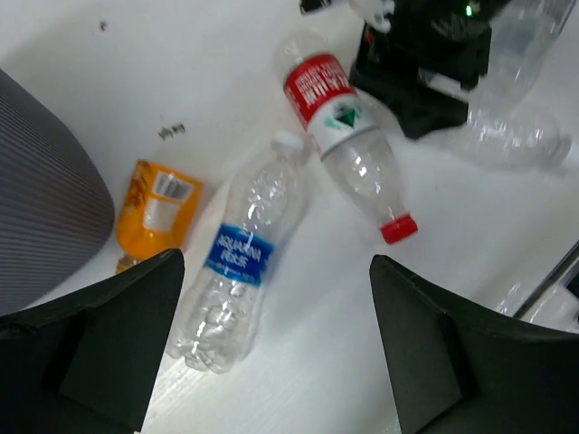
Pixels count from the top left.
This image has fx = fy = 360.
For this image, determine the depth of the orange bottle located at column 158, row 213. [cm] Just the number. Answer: 31.1
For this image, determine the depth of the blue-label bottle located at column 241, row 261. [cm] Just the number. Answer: 29.7
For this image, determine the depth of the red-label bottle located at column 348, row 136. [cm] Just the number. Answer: 31.7
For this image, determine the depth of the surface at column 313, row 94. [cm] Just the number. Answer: 32.8
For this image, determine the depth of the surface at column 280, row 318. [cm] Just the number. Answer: 34.5
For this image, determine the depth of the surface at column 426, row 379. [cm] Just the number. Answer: 8.8
